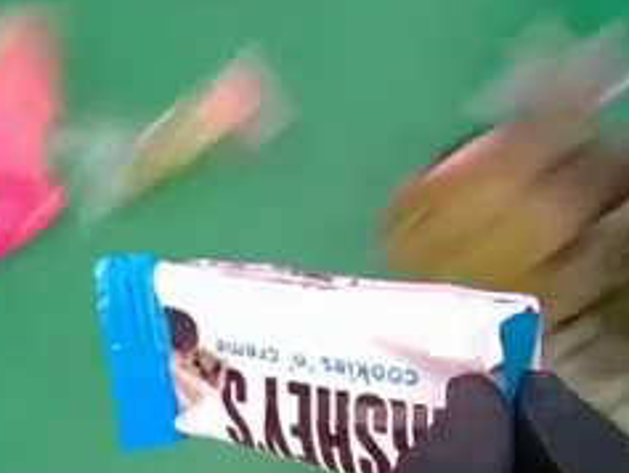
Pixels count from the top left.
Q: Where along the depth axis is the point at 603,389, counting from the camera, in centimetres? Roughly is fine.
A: 25
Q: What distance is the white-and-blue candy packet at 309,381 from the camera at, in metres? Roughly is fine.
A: 0.13
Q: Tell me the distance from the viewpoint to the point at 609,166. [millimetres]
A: 262
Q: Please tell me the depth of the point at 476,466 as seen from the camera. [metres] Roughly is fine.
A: 0.08
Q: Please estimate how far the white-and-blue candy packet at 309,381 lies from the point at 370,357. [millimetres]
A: 12
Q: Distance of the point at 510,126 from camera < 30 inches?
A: yes
